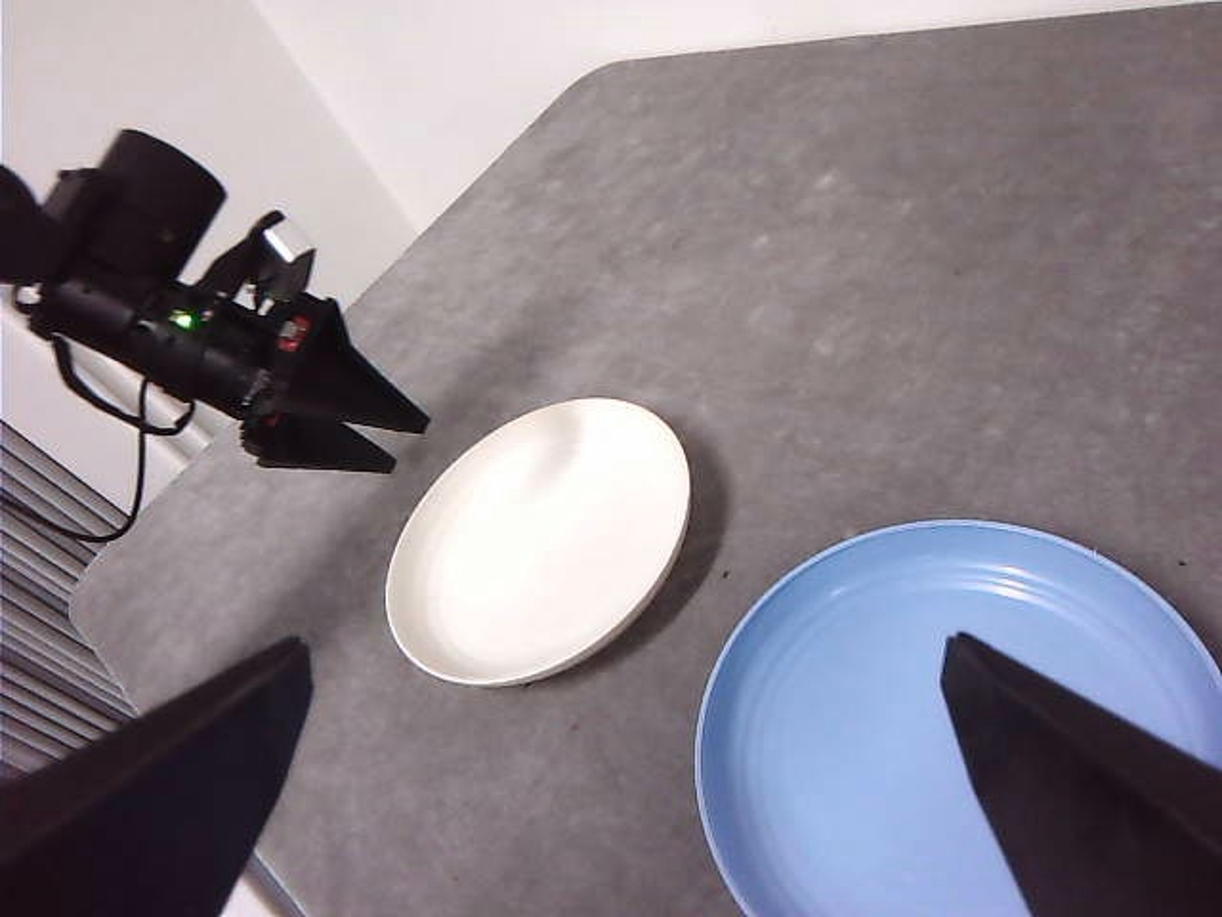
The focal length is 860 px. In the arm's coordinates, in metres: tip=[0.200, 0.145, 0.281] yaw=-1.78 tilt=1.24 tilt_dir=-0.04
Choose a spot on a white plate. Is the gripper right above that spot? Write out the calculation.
White plate: at (539, 539)
Going straight down, the gripper lands: below the picture
Error right in the picture ~ -0.173 m
Error up in the picture ~ 0.282 m
Picture right, in the arm's axes = (cos(yaw), sin(yaw)) = (cos(-1.78), sin(-1.78)) = (-0.208, -0.978)
Picture up, in the arm's axes = (-sin(yaw), cos(yaw)) = (0.978, -0.208)
Move = error right * picture right + error up * picture up = -0.173 * (-0.208, -0.978) + 0.282 * (0.978, -0.208) = (0.312, 0.111) m
New position = tip + move = (0.200, 0.145) + (0.312, 0.111) = (0.512, 0.256) m
Length of the move = sqrt(0.312**2 + 0.111**2) = 0.331 m
Lined up (within 0.02 m)? 0.331 >= 0.02, so no
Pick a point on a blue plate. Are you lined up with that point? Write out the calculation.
Blue plate: at (860, 726)
Going straight down, the gripper lands: below the picture
Error right in the picture ~ -0.012 m
Error up in the picture ~ 0.123 m
Picture right, in the arm's axes = (cos(yaw), sin(yaw)) = (cos(-1.78), sin(-1.78)) = (-0.208, -0.978)
Picture up, in the arm's axes = (-sin(yaw), cos(yaw)) = (0.978, -0.208)
Move = error right * picture right + error up * picture up = -0.012 * (-0.208, -0.978) + 0.123 * (0.978, -0.208) = (0.123, -0.014) m
New position = tip + move = (0.200, 0.145) + (0.123, -0.014) = (0.323, 0.131) m
Length of the move = sqrt(0.123**2 + (-0.014)**2) = 0.124 m
Lined up (within 0.02 m)? 0.124 >= 0.02, so no
